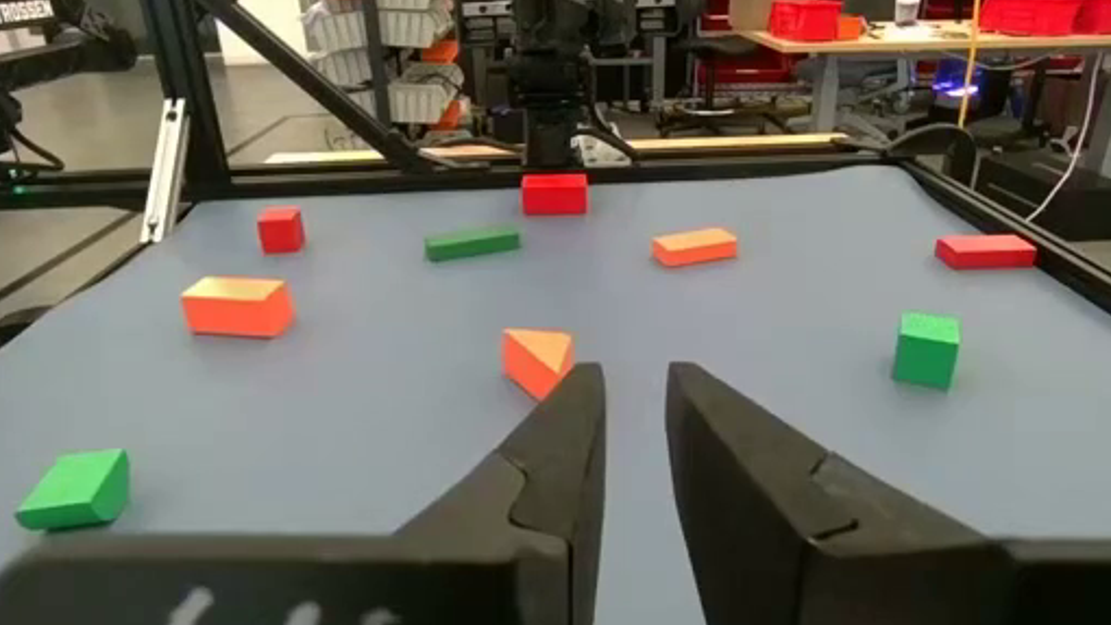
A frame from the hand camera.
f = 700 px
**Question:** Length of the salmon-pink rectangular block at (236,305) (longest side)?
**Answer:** I make the salmon-pink rectangular block at (236,305) about 6.5 cm.

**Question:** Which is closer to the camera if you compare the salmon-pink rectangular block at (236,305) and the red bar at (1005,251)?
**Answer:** Going with the salmon-pink rectangular block.

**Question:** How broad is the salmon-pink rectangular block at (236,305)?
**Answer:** The salmon-pink rectangular block at (236,305): about 3.6 cm.

